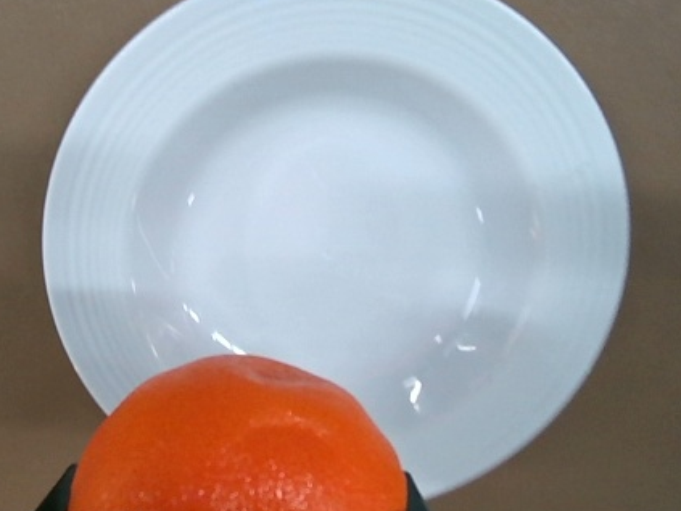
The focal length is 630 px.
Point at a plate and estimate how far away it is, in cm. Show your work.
Location: (342, 171)
Opposite edges: (64, 135), (623, 284)
Size in pixels = √((623 - 64)² + (284 - 135)²) = 579 px
Actual size ≈ 20.9 cm
Depth = focal length · actual size / size in pixels = 630 · 20.9 / 579 = 22.7 cm
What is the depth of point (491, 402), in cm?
25.7
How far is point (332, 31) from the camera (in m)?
0.21
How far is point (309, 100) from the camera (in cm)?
23.0
